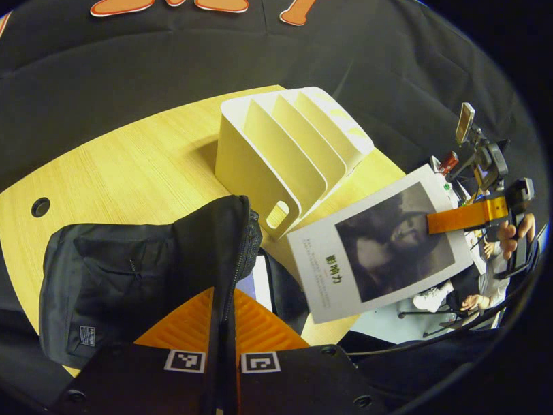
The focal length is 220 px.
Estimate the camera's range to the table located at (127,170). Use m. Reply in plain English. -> From the viewpoint of this photo, the table located at (127,170) is 0.413m away.
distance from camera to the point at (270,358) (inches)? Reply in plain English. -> In this image, the depth of the point at (270,358) is roughly 2.5in.
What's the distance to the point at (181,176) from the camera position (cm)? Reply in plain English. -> The estimated depth of the point at (181,176) from the camera is 44.1cm.
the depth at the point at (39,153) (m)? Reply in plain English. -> The distance from the camera to the point at (39,153) is 0.299m.
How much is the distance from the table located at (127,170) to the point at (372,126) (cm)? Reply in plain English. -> The distance separating the table located at (127,170) and the point at (372,126) is roughly 106.7cm.
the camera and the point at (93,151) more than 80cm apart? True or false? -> false
